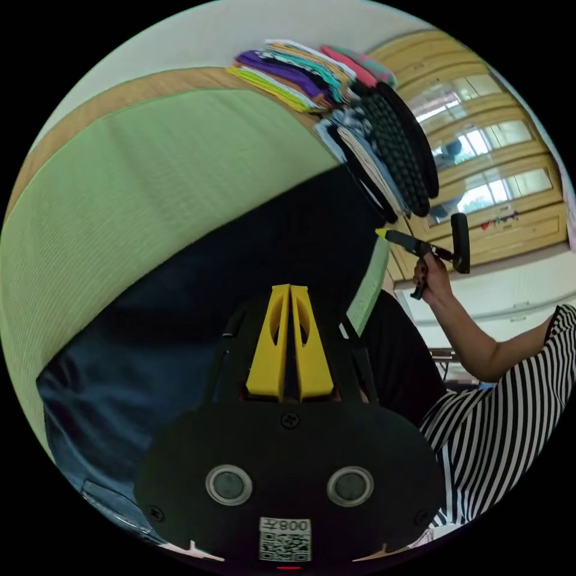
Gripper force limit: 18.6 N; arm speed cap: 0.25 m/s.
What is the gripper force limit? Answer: The gripper force limit is 18.6 N.
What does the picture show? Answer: A gripper with yellow jaws is over a dark piece of fabric on a green surface, with stacks of folded clothes behind it and a person in a striped top holding another yellow-tipped gripper.
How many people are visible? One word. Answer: One
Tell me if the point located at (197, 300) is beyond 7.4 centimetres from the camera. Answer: yes
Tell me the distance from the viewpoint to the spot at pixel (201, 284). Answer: I'd say 18.7 centimetres.
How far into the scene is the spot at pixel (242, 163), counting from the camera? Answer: 25.5 centimetres, roughly.
